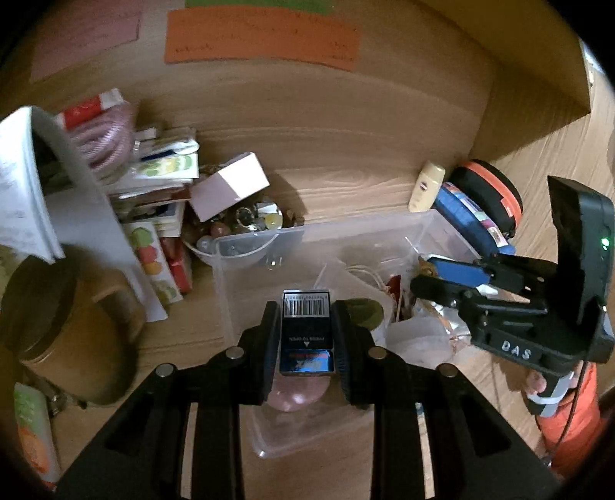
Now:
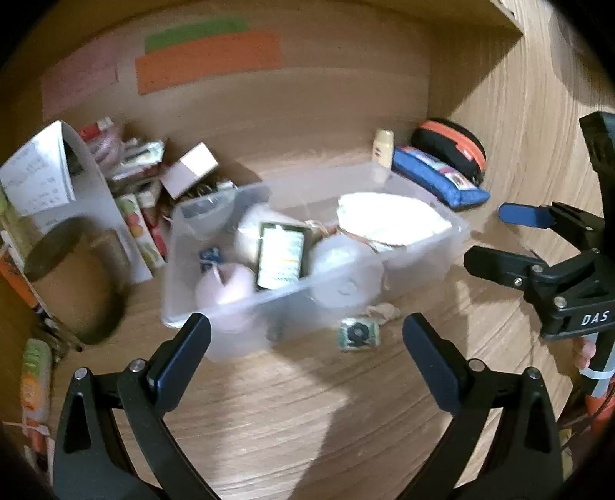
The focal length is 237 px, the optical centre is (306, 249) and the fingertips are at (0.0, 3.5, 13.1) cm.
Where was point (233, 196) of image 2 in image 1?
[278, 234]
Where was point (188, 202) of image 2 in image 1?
[227, 235]
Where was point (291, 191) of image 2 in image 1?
[344, 234]
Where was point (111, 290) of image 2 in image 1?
[120, 343]
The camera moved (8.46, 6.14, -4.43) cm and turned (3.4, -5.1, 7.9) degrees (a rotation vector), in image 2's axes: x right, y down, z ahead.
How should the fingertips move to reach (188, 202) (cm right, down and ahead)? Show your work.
Match in image 1: (227, 235)
Lens distortion: too large to triangulate
Depth by eye ≈ 23.4 cm
Right of the camera ≈ -13.0 cm
Down from the camera ≈ -5.2 cm
From the fingertips = (right, down, depth) − fingertips = (-13.0, -5.2, 23.4) − (0.0, 3.5, 13.1) = (-13.0, -8.7, 10.3) cm
If I closed now, would that point be between the fingertips? no
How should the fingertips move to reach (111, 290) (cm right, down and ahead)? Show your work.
Match in image 1: (120, 343)
Lens distortion: too large to triangulate
Depth by eye ≈ 18.8 cm
Right of the camera ≈ -21.2 cm
Down from the camera ≈ 4.5 cm
From the fingertips = (right, down, depth) − fingertips = (-21.2, 4.5, 18.8) − (0.0, 3.5, 13.1) = (-21.2, 1.0, 5.7) cm
If I closed now, would that point be between the fingertips? no
